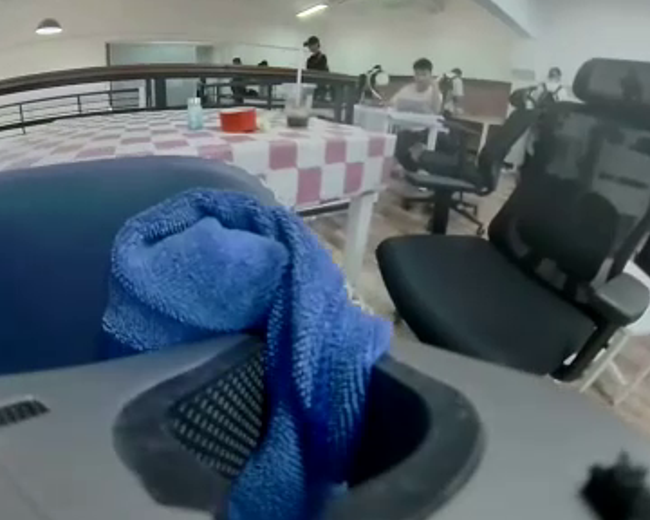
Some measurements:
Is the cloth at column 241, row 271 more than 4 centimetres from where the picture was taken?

yep

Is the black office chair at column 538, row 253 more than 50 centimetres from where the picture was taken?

yep

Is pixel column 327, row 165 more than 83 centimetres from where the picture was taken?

nope

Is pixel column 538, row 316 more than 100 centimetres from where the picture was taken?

nope

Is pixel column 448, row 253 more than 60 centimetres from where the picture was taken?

yep

